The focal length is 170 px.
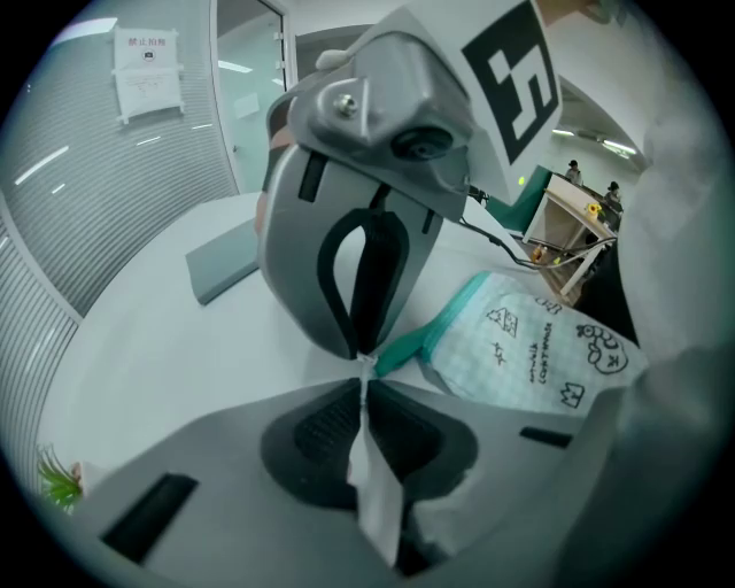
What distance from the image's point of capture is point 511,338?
4.08 inches

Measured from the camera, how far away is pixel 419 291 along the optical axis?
0.565 feet

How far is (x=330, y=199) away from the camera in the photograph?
67mm

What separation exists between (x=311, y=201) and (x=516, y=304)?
16.6 cm

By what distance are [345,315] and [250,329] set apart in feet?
0.344

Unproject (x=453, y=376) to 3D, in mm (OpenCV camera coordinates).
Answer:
(54, 51, 95)

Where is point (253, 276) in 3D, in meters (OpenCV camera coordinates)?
(-0.138, -0.022, 0.190)

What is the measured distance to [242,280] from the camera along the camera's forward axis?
184mm

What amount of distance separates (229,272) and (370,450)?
0.225 m

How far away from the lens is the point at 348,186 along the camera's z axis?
68 millimetres

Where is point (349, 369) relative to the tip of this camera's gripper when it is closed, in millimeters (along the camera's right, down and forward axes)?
(-20, 2, 11)

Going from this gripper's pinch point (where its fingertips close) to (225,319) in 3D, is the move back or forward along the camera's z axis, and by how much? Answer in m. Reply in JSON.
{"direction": "forward", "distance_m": 0.037}

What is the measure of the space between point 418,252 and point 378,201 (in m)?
0.042

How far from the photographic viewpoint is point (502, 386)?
83mm

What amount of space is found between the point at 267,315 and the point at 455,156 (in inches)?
7.40

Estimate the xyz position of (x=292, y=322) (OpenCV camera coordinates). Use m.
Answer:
(-0.066, 0.025, 0.148)

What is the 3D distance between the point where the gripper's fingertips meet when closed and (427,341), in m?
0.040

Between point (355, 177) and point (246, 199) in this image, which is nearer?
point (355, 177)

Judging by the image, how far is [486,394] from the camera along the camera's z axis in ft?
0.273

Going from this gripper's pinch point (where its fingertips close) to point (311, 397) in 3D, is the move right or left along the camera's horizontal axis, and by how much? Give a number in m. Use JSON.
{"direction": "left", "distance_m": 0.029}

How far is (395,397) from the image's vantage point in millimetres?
65

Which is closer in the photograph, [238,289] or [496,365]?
[496,365]

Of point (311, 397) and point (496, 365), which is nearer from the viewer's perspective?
point (311, 397)

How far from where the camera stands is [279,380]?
0.371 ft

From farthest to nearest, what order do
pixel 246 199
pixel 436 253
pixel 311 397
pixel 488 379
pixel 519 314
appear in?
1. pixel 246 199
2. pixel 436 253
3. pixel 519 314
4. pixel 488 379
5. pixel 311 397

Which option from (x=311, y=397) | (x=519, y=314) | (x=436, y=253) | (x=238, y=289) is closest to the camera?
(x=311, y=397)

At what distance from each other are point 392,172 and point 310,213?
0.043 m
